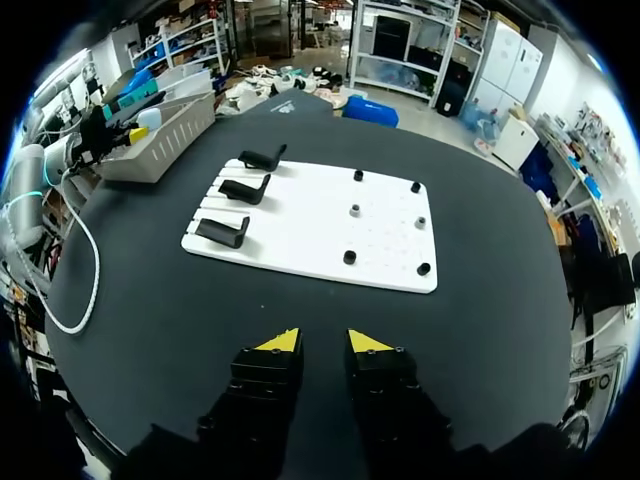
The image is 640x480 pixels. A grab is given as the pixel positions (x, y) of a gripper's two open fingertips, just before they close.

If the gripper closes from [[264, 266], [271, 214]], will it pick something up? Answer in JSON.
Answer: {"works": false, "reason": "slips"}

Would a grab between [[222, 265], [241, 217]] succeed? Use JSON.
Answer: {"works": true}

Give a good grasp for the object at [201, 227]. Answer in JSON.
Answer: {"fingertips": [[220, 256], [232, 223]]}

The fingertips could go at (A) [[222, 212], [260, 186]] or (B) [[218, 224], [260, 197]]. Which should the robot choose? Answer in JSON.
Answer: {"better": "A", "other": "finger_hits_object"}

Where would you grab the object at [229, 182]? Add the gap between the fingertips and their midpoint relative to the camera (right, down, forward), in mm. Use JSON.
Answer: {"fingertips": [[220, 195], [277, 200]], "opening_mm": 80, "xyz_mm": [-94, -66, 239]}

